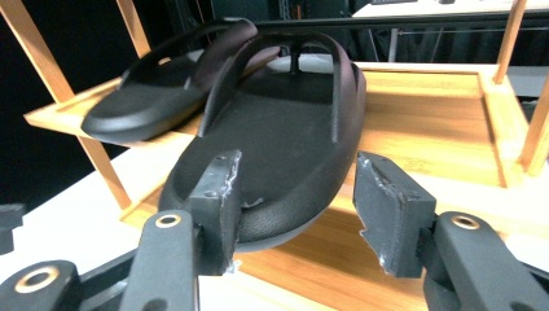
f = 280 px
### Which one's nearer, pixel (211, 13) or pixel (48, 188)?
pixel (48, 188)

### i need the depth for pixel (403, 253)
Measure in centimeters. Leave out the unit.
7.4

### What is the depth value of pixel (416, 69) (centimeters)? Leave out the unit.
30.3

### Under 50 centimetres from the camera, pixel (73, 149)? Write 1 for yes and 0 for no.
0

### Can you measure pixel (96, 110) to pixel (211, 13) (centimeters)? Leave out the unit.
148.4

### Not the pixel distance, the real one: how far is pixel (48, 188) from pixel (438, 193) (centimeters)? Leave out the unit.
134.2

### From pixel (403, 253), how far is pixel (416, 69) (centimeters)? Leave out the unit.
28.4

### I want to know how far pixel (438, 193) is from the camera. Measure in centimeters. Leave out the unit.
14.7

